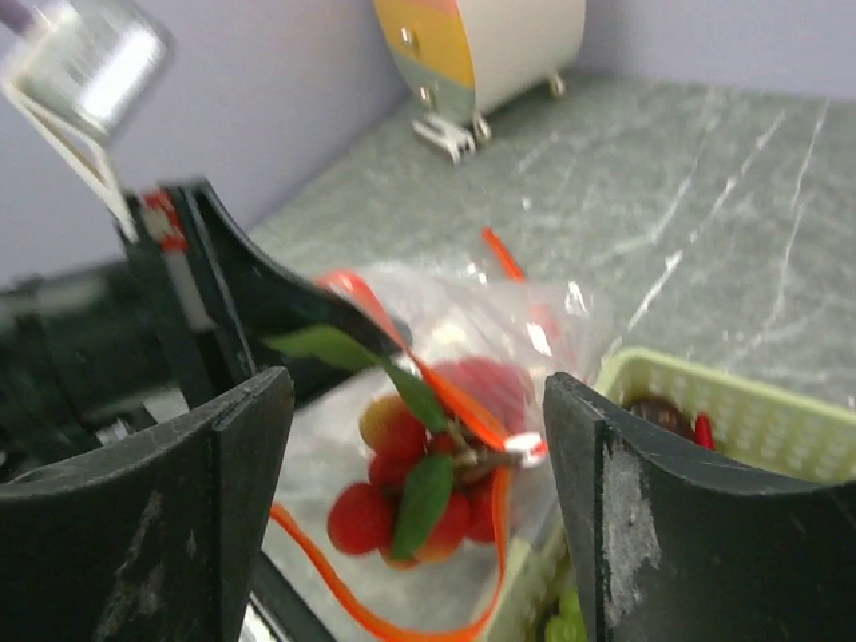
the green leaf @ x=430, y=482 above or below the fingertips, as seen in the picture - below
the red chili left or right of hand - right
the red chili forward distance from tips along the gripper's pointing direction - 8.1 centimeters
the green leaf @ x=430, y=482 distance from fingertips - 11.9 centimeters
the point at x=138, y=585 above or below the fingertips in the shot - below
